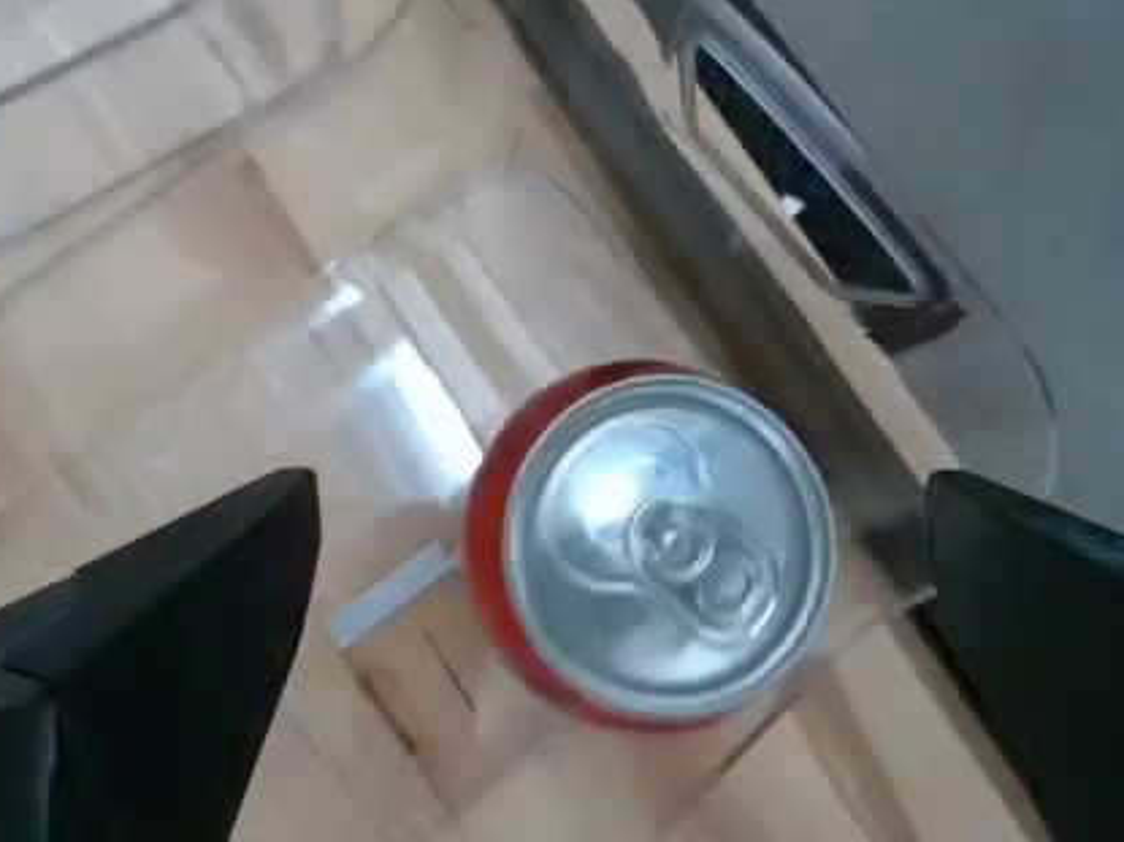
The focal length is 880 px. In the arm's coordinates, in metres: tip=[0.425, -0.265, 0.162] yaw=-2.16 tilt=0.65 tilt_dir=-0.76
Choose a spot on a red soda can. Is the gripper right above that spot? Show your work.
Red soda can: pixel (648, 548)
Where the gripper would land: (586, 530)
Error right in the image ≈ 0.010 m
Error up in the image ≈ -0.003 m
Image right, in the arm's axes = (cos(yaw), sin(yaw)) = (cos(-2.16), sin(-2.16)) = (-0.556, -0.831)
Image up, in the arm's axes = (-sin(yaw), cos(yaw)) = (0.831, -0.556)
Move = error right × image right + error up × image up = 0.010 × (-0.556, -0.831) + (-0.003) × (0.831, -0.556) = (-0.008, -0.007) m
New position = tip + move = (0.425, -0.265) + (-0.008, -0.007) = (0.417, -0.272) m
Length of the move = √((-0.008)² + (-0.007)²) = 0.011 m
Lined up (within 0.02 m)? 0.011 < 0.02, so yes
